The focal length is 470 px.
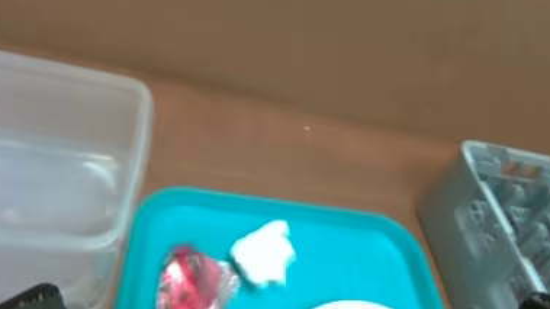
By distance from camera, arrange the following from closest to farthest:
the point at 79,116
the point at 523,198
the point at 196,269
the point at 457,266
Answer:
1. the point at 196,269
2. the point at 79,116
3. the point at 457,266
4. the point at 523,198

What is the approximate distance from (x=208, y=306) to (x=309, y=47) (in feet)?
1.180

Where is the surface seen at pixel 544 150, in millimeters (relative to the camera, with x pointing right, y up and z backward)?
(440, 7, -747)

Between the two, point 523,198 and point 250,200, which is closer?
point 250,200

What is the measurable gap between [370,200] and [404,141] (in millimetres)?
161

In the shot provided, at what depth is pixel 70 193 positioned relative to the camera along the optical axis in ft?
1.485

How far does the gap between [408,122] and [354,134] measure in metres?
0.093

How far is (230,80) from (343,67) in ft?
0.506

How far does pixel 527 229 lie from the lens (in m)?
0.554

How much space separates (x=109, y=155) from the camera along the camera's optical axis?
0.486 m

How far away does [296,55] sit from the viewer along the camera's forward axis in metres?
0.619

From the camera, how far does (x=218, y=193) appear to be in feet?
1.593

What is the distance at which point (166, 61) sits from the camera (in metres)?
0.621

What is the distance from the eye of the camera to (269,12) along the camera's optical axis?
0.577 m

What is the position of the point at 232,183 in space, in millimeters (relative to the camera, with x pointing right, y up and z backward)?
(-47, -32, -532)

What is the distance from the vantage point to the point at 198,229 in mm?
464

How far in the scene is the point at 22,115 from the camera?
450 millimetres

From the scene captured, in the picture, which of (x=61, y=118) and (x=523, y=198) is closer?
(x=61, y=118)

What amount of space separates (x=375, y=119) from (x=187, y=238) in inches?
14.09

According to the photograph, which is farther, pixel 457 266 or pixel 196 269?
pixel 457 266

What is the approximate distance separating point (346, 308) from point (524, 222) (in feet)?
0.953

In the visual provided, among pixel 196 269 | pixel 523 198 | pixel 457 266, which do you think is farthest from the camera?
pixel 523 198

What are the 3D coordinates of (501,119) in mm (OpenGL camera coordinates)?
(345, 53, -701)
